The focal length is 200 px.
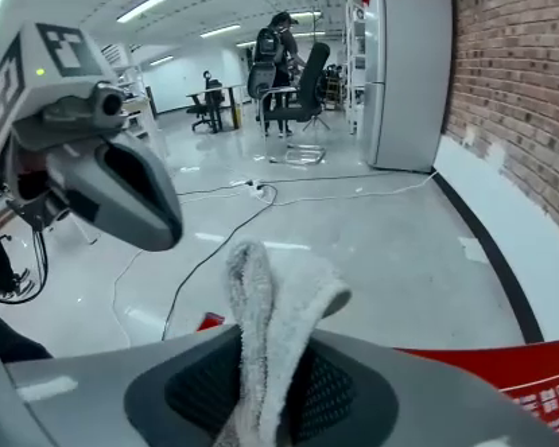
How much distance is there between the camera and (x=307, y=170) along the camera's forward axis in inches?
65.96

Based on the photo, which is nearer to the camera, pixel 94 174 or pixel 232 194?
pixel 94 174

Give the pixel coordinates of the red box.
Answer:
(542, 407)

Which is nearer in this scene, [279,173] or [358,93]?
[279,173]

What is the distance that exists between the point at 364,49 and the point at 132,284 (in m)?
3.26

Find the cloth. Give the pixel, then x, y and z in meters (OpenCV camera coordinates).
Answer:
[266,348], at (-0.005, 0.050, 0.074)

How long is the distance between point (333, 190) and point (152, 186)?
52.49 inches

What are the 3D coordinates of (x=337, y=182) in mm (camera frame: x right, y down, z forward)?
(426, -302, 1464)

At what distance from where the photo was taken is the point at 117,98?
4.52 inches

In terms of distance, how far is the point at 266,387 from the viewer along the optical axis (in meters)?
0.07

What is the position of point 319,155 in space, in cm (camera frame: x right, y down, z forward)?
(39.8, -66.5, 193.2)

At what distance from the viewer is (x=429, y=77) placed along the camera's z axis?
1.08m

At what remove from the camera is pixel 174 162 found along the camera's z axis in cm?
220.2

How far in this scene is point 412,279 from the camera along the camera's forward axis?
752mm

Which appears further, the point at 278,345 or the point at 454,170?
the point at 454,170

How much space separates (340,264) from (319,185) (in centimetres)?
74.6

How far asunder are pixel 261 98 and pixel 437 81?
4.410 ft

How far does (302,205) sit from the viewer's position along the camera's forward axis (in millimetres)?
1247

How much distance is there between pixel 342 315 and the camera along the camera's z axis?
665mm
